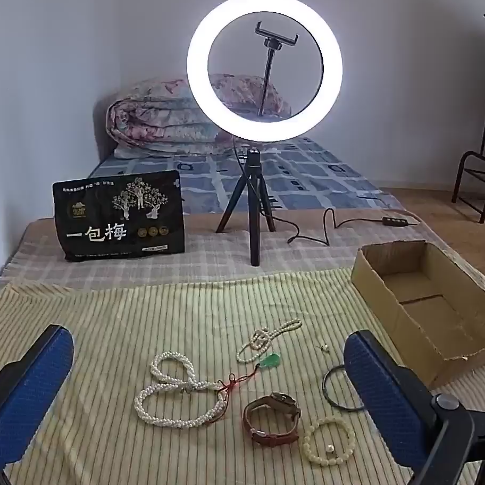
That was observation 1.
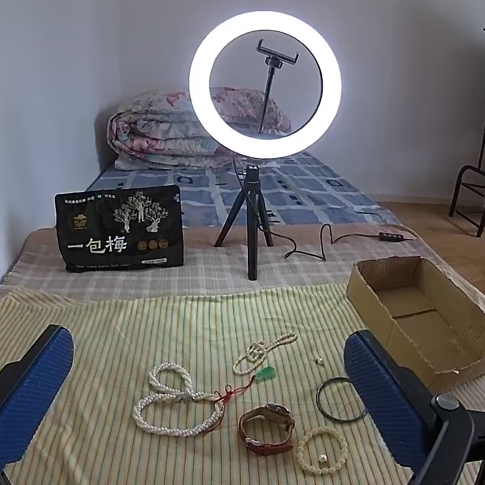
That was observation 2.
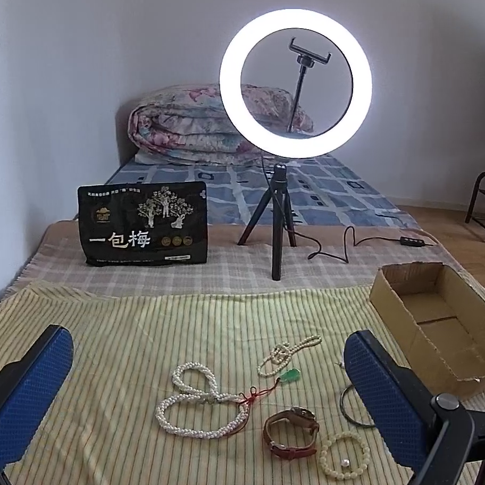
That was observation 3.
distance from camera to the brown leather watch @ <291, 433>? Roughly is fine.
303 mm
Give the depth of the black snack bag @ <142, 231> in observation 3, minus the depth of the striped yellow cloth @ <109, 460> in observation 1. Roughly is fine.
326 mm
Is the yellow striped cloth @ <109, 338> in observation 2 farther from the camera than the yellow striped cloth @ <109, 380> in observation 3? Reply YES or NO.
YES
